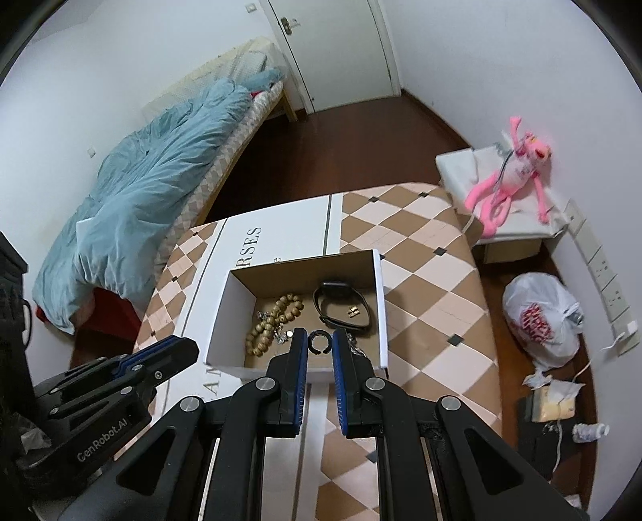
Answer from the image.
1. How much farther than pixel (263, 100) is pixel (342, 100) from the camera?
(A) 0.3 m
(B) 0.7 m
(B) 0.7 m
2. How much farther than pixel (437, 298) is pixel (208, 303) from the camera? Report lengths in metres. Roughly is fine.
0.1 m
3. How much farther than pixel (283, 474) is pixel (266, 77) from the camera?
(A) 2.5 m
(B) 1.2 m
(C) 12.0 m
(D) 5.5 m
(B) 1.2 m
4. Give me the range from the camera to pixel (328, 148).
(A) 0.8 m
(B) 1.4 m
(B) 1.4 m
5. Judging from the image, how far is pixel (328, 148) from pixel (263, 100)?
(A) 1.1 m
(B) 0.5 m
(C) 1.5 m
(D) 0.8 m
(B) 0.5 m
